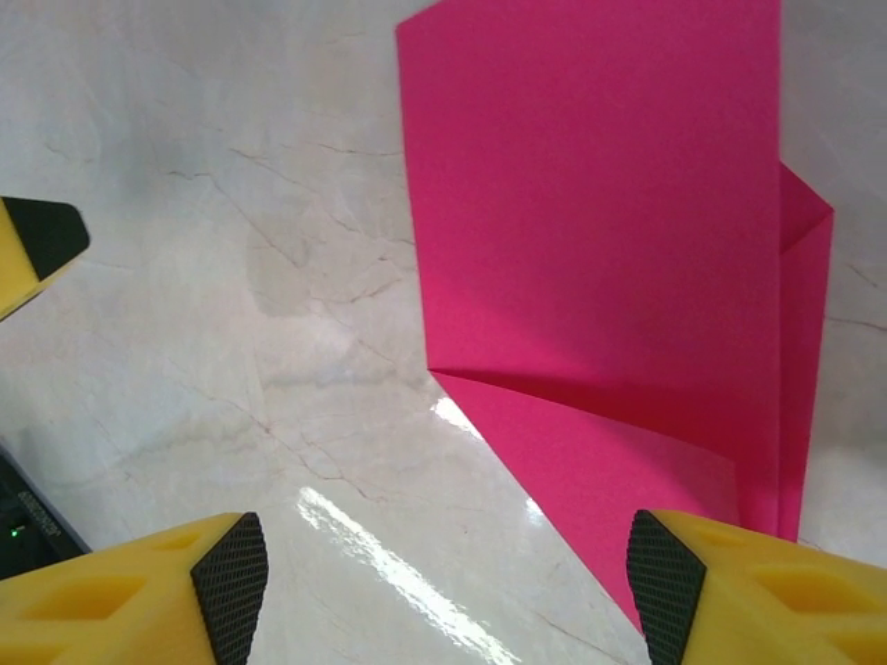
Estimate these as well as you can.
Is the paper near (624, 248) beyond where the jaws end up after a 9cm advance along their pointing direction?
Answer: nope
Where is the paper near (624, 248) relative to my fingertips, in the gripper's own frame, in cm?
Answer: right 4cm / up 4cm / forward 5cm
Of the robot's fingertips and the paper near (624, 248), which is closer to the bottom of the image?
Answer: the robot's fingertips
